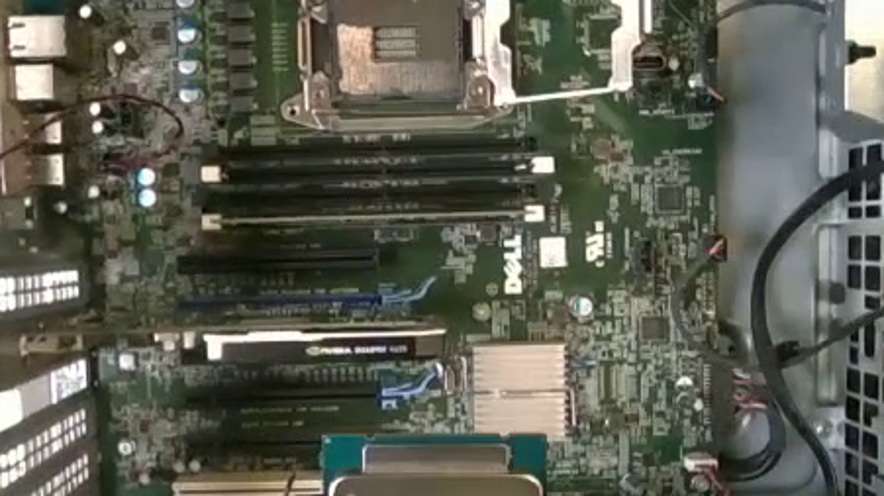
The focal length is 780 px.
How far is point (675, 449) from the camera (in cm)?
35.7
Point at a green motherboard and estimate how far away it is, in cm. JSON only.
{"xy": [371, 234], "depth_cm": 35.1}
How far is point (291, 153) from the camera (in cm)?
34.5
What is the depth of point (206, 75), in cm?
34.6
